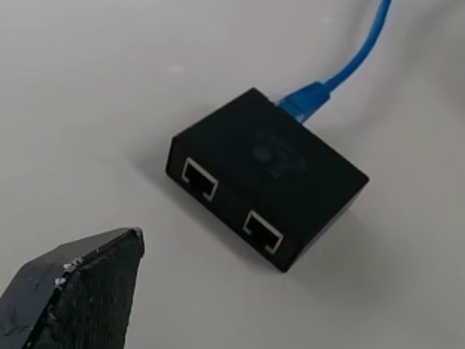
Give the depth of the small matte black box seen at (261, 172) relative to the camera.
~17.5 centimeters
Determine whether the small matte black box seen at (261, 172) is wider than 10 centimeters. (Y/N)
N
